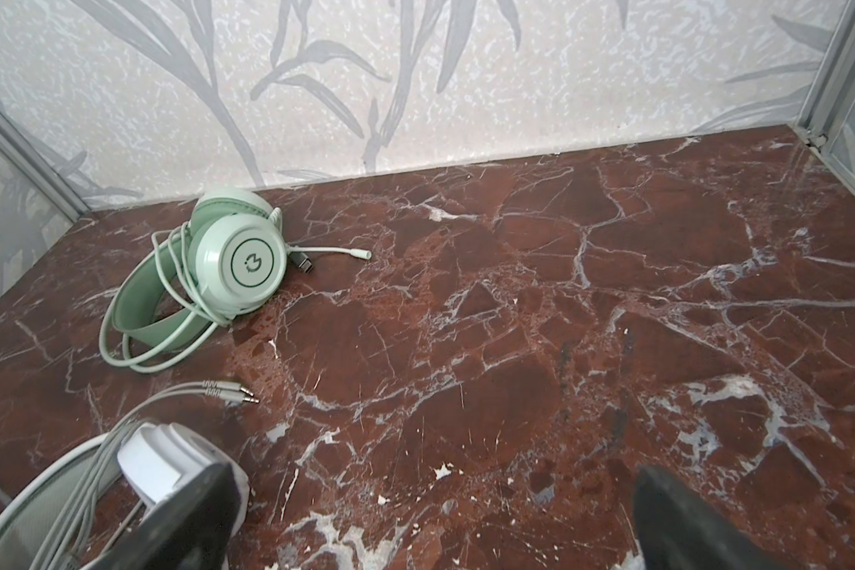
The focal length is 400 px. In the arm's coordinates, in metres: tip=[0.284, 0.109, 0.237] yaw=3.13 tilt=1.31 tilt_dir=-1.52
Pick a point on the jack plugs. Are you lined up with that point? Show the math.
Jack plugs: at (237, 390)
Going straight down, the gripper lands: below the image
Error right in the image ≈ -0.245 m
Error up in the image ≈ 0.177 m
Image right, in the arm's axes = (cos(yaw), sin(yaw)) = (cos(3.13), sin(3.13)) = (-1.000, 0.012)
Image up, in the arm's axes = (-sin(yaw), cos(yaw)) = (-0.012, -1.000)
Move = error right × image right + error up × image up = -0.245 × (-1.000, 0.012) + 0.177 × (-0.012, -1.000) = (0.243, -0.180) m
Target = tip + move = (0.284, 0.109) + (0.243, -0.180) = (0.527, -0.071) m
Length of the move = √(0.243² + (-0.180)²) = 0.302 m
Lined up (within 0.02 m)? 0.302 ≥ 0.02, so no
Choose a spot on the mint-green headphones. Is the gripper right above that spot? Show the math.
Mint-green headphones: at (217, 275)
Going straight down, the gripper lands: below the image
Error right in the image ≈ -0.252 m
Error up in the image ≈ 0.258 m
Image right, in the arm's axes = (cos(yaw), sin(yaw)) = (cos(3.13), sin(3.13)) = (-1.000, 0.012)
Image up, in the arm's axes = (-sin(yaw), cos(yaw)) = (-0.012, -1.000)
Move = error right × image right + error up × image up = -0.252 × (-1.000, 0.012) + 0.258 × (-0.012, -1.000) = (0.249, -0.261) m
Target = tip + move = (0.284, 0.109) + (0.249, -0.261) = (0.533, -0.152) m
Length of the move = √(0.249² + (-0.261)²) = 0.361 m
Lined up (within 0.02 m)? 0.361 ≥ 0.02, so no
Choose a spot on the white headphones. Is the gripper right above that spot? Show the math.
White headphones: at (150, 462)
Going straight down, the gripper lands: below the image
Error right in the image ≈ -0.214 m
Error up in the image ≈ 0.074 m
Image right, in the arm's axes = (cos(yaw), sin(yaw)) = (cos(3.13), sin(3.13)) = (-1.000, 0.012)
Image up, in the arm's axes = (-sin(yaw), cos(yaw)) = (-0.012, -1.000)
Move = error right × image right + error up × image up = -0.214 × (-1.000, 0.012) + 0.074 × (-0.012, -1.000) = (0.213, -0.077) m
Target = tip + move = (0.284, 0.109) + (0.213, -0.077) = (0.497, 0.032) m
Length of the move = √(0.213² + (-0.077)²) = 0.226 m
Lined up (within 0.02 m)? 0.226 ≥ 0.02, so no
